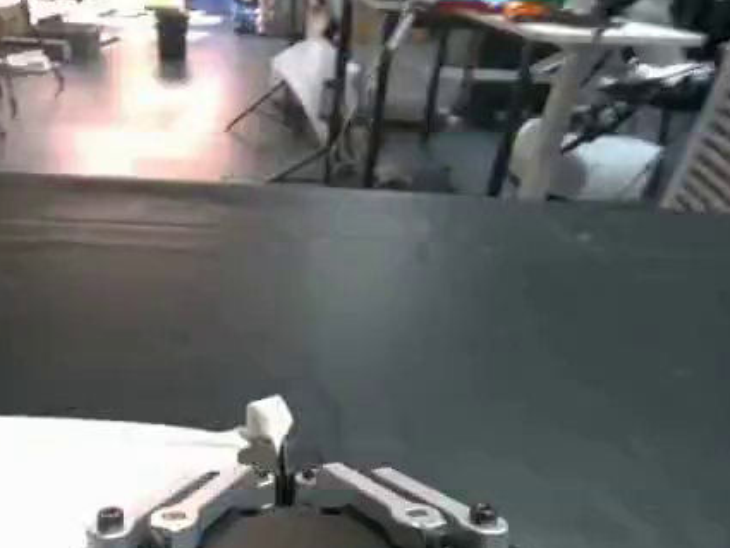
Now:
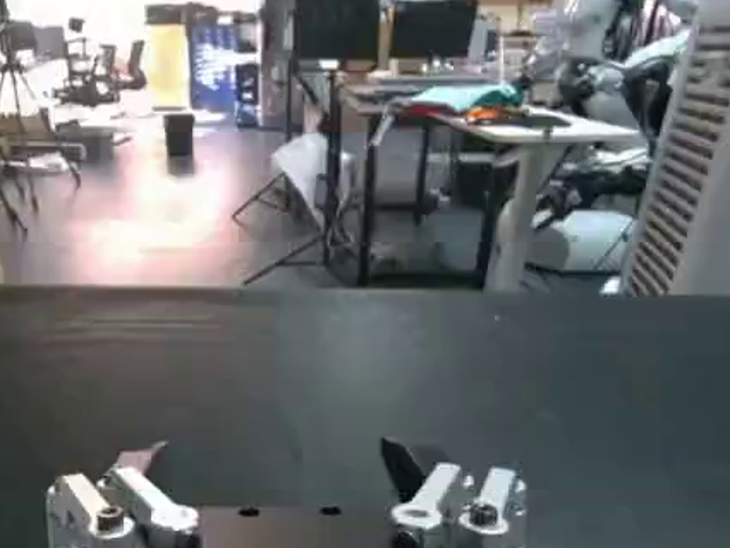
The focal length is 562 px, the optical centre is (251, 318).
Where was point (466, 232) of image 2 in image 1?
[478, 155]
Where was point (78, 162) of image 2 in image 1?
[61, 62]
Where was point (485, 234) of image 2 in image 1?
[501, 157]
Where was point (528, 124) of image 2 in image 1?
[575, 23]
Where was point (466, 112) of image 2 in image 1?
[503, 8]
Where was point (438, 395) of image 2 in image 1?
[535, 338]
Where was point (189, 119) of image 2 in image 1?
[183, 18]
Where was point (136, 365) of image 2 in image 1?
[109, 279]
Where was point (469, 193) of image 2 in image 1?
[481, 114]
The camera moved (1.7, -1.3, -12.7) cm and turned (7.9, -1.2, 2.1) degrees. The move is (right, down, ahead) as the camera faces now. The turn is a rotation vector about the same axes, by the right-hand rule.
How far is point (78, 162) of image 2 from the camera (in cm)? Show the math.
Match in image 1: (61, 62)
Lens distortion: small
Without the rotation = (61, 62) rotated by (-7.9, 1.2, -2.1) degrees = (76, 158)
Disparity in y = 158 − 162 = -4 px, too small to triangulate
Estimated depth ≈ 502.6 cm
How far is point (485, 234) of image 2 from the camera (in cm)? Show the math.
Match in image 1: (501, 157)
Lens distortion: small
Without the rotation = (501, 157) rotated by (-7.9, 1.2, -2.1) degrees = (503, 228)
Disparity in x = 503 − 485 = 18 px
Pixels from centre = 503 − 251 = 252 px
Depth = (focal length × move right − pixels from centre × move ahead) / disparity = (562 × 1.7 − 252 × (-12.7)) / 18 = (955.4 − (-3200.4)) / 18 = 4155.8 / 18 = 230.9 cm
